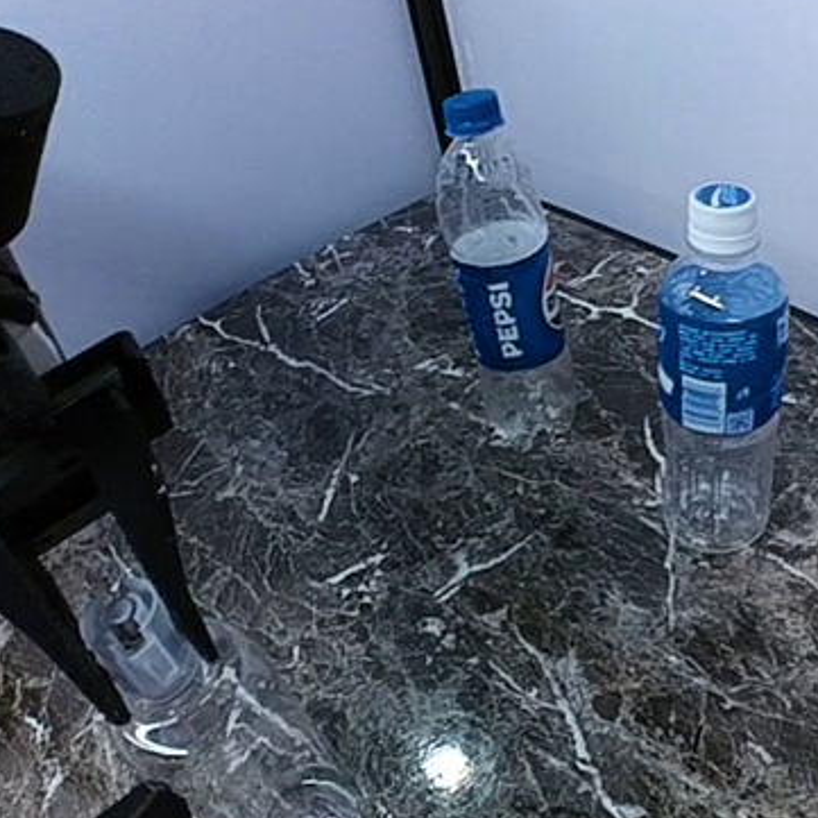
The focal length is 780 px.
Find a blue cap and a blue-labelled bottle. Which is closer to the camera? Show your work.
Blue cap: at (472, 114), depth ≈ 38.3 cm
Blue-labelled bottle: at (723, 297), depth ≈ 32.8 cm
Comparison: 32.8 < 38.3
Closer to the camera: blue-labelled bottle
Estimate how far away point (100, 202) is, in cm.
67.4
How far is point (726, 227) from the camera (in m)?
0.310
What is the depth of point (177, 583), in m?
0.218
